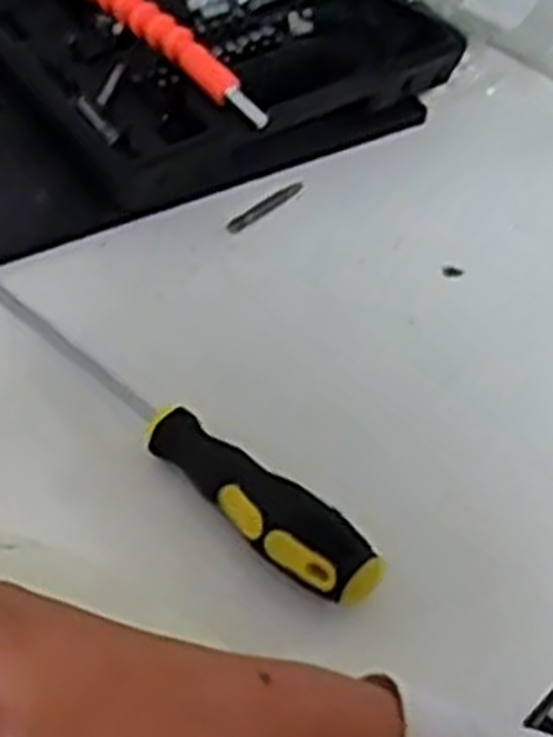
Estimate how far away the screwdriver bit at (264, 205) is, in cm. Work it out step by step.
Edges: (227, 231), (302, 183)
Physical size ≈ 4.3 cm
Size in the image = √((302 − 227)² + (231 − 183)²) = 89 px
Focal length ≈ 1130 px
Depth = focal length × physical size ÷ size in the image = 1130 × 4.3 ÷ 89 = 54.6 cm
